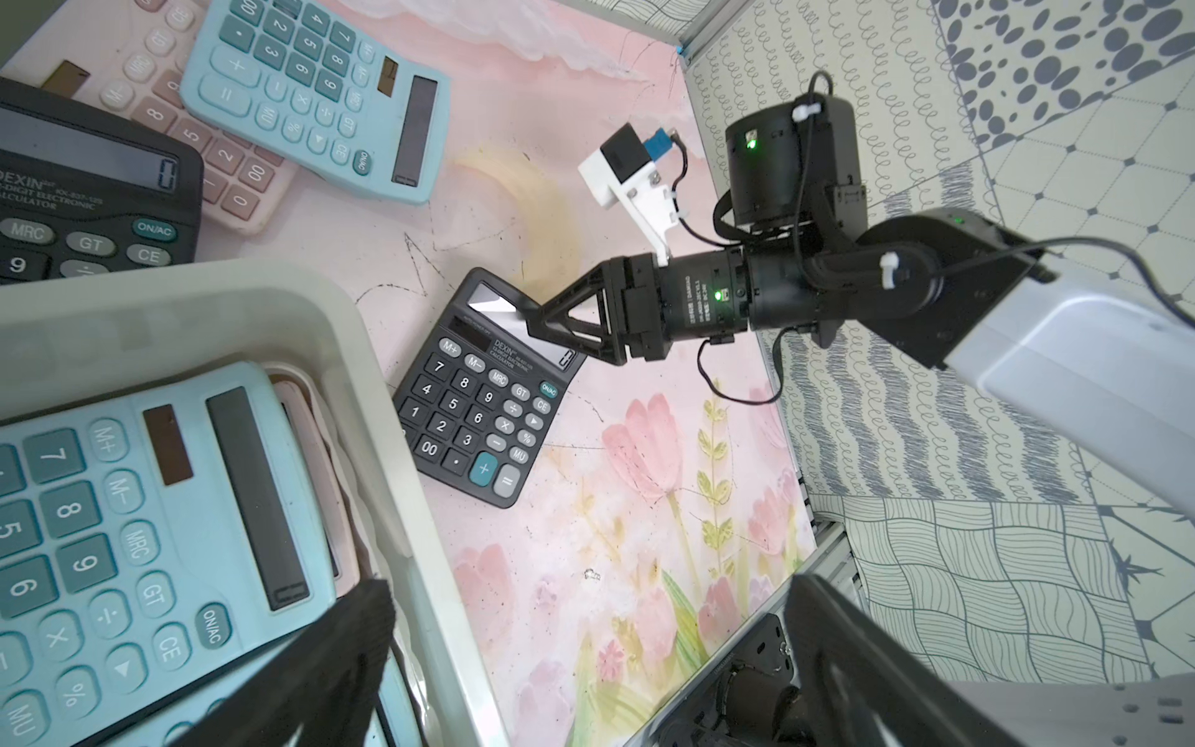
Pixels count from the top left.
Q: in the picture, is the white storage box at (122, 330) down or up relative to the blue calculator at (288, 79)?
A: down
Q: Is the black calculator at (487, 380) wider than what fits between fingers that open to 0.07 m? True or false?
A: true
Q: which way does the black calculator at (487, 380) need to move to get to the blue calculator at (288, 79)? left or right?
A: left
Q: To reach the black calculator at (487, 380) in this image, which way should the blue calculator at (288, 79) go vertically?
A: down
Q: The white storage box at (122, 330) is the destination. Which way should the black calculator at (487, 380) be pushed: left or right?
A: left
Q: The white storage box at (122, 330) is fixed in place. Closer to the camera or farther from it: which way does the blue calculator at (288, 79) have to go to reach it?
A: closer
